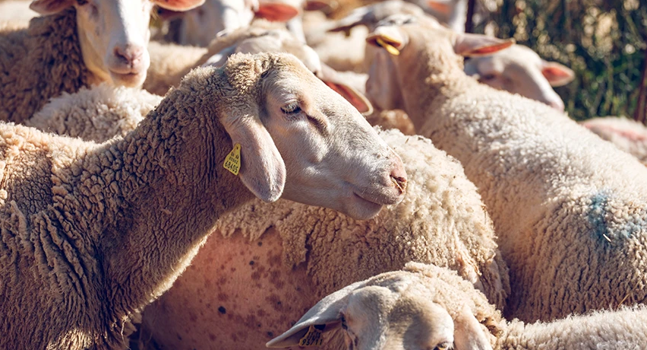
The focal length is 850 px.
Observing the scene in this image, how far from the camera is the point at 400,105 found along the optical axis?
17.1 ft

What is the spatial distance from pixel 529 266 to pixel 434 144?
1.09 metres

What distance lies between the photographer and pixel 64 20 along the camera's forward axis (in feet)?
15.2

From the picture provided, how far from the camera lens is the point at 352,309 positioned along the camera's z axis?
101 inches

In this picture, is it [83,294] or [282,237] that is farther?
[282,237]

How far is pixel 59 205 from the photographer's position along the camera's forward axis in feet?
9.35

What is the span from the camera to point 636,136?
16.6 ft

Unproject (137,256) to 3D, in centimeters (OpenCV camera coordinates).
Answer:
(-64, 28, 291)

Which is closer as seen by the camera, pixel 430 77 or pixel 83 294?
pixel 83 294

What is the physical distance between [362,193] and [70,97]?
1.67 metres

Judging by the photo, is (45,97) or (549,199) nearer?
(549,199)

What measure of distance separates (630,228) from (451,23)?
5326mm

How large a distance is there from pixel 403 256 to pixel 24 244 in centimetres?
133

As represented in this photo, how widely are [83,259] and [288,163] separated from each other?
760 millimetres

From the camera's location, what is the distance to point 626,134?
16.8ft

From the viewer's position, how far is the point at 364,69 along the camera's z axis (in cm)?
653

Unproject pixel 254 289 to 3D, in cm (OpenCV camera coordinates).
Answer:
(-28, 47, 343)

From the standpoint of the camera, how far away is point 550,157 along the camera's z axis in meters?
3.79

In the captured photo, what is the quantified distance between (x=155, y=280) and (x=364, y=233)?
81 centimetres

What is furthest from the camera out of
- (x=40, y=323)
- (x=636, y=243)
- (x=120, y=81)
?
(x=120, y=81)

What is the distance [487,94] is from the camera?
457cm

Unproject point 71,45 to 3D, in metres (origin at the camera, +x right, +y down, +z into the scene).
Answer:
(-1.37, -0.70, 4.59)

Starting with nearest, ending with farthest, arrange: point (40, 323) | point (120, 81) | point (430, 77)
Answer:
point (40, 323) < point (120, 81) < point (430, 77)
